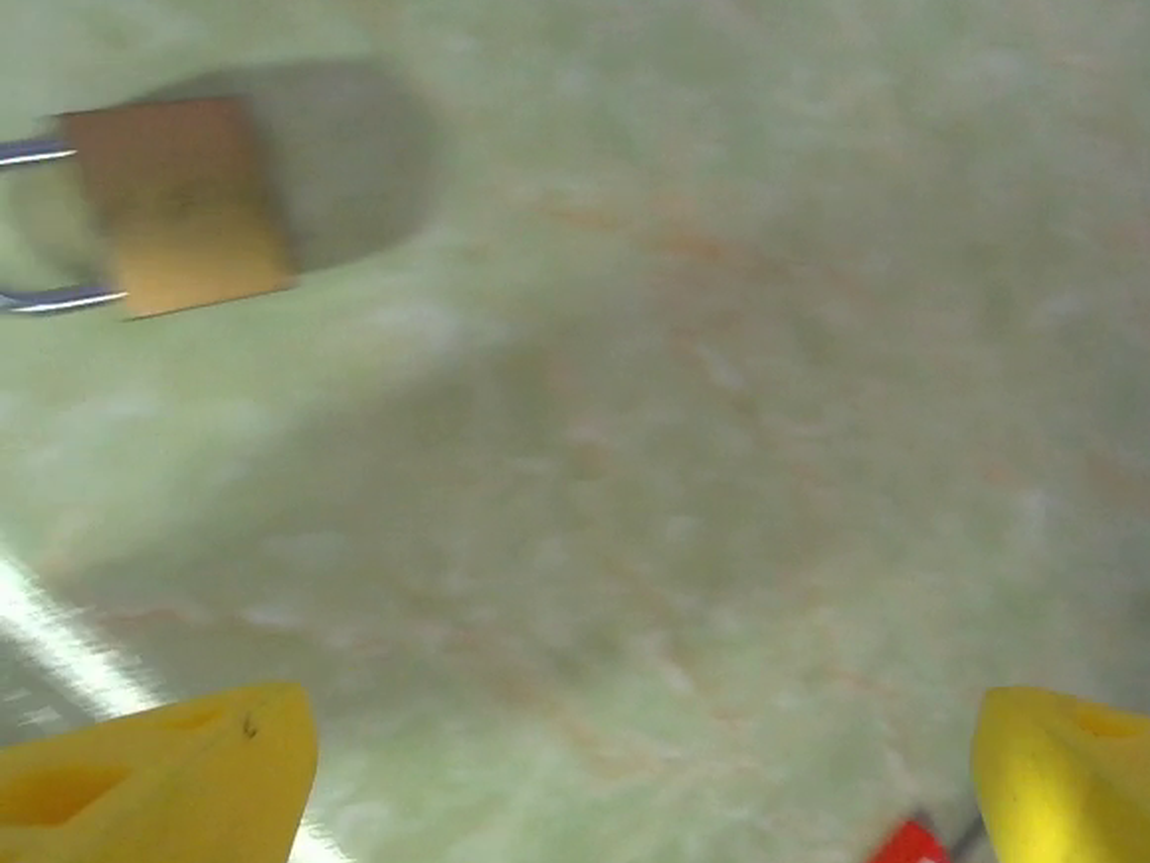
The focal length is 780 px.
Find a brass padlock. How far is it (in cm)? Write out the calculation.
Pixel: (179, 194)
Opposite edges: (122, 108), (152, 314)
Size in pixels = sqrt((152 - 122)**2 + (314 - 108)**2) = 208 px
True size ~ 4.7 cm
Depth = focal length * true size / size in pixels = 780 * 4.7 / 208 = 17.6 cm
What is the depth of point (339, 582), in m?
0.237
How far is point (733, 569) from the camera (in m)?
0.311
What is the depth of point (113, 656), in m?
0.211
